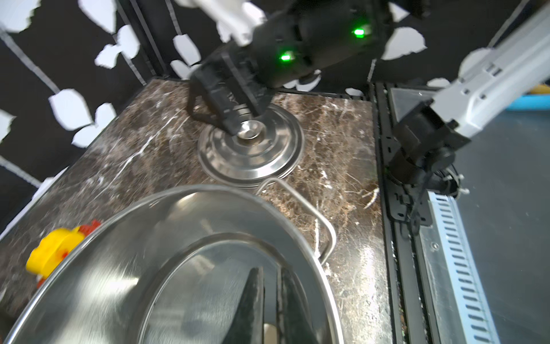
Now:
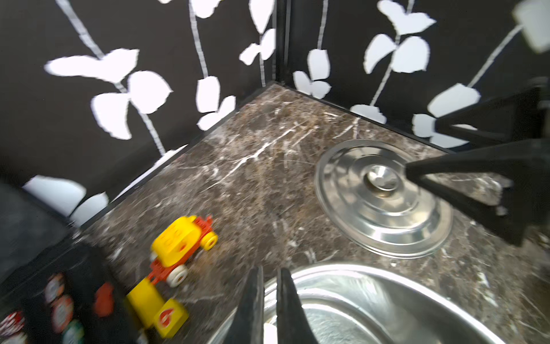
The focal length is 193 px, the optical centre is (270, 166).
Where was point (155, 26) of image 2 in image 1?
out of view
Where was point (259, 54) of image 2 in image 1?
[121, 54]
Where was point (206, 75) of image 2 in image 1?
[57, 89]
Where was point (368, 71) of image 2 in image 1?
[226, 41]
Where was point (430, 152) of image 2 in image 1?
[290, 97]
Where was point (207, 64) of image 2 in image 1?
[51, 78]
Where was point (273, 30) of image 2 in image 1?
[128, 26]
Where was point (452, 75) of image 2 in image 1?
hidden
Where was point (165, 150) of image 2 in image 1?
[39, 180]
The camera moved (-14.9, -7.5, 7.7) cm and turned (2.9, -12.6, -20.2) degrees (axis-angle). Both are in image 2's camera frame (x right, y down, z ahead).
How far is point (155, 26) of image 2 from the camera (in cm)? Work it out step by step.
Same point in image 1: out of view, so can't triangulate
Depth ≈ 34.6 cm
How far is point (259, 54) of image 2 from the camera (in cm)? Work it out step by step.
Same point in image 1: (121, 54)
Lens distortion: small, but non-square pixels can throw off triangulation
Depth ≈ 59.6 cm
